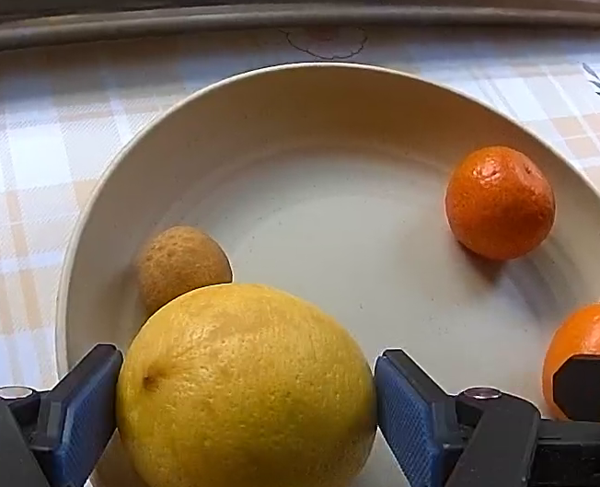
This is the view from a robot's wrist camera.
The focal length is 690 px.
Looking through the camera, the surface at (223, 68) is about 0.26 meters away.
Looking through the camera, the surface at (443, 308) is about 0.22 meters away.
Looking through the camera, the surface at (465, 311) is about 0.22 meters away.
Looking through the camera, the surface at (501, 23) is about 0.32 meters away.
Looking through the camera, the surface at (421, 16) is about 0.30 meters away.
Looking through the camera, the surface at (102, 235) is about 0.18 meters away.
